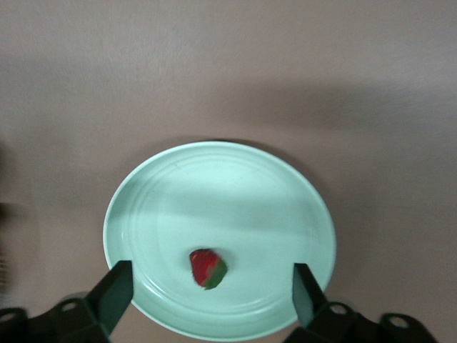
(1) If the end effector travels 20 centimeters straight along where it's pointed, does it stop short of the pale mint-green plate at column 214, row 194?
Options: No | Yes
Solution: No
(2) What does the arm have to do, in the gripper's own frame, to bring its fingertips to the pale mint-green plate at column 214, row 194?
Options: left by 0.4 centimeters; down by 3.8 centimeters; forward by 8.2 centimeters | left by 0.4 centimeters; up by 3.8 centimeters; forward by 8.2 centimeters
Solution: left by 0.4 centimeters; up by 3.8 centimeters; forward by 8.2 centimeters
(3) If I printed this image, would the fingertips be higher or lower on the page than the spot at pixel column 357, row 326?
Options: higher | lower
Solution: higher
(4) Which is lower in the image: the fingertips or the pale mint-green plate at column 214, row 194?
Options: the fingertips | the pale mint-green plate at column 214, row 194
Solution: the fingertips
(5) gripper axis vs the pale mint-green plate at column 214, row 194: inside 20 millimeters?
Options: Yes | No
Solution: No
